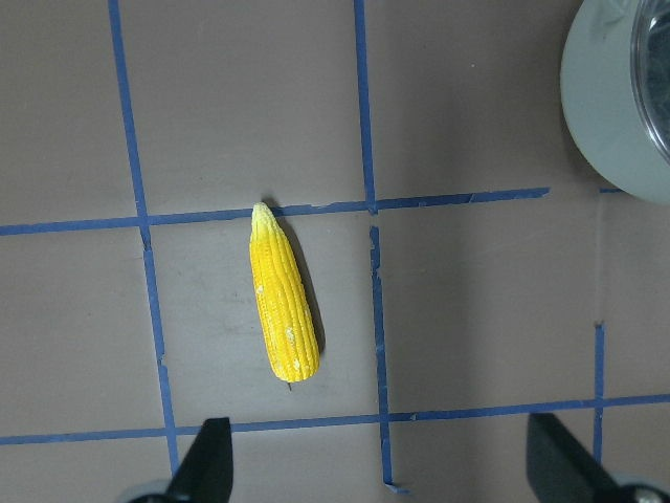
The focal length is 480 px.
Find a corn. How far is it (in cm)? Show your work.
Location: (285, 314)
Endpoints: (260, 204), (299, 381)
Size in the image = sqrt((299 - 260)**2 + (381 - 204)**2) = 181 px
Real size ~ 19.0 cm
Distance from the camera = focal length * real size / size in the image = 480 * 19.0 / 181 = 50.4 cm
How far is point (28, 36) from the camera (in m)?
0.47
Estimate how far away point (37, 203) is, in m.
0.50
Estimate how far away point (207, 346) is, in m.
0.53
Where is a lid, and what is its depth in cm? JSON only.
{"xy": [650, 55], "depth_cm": 36.7}
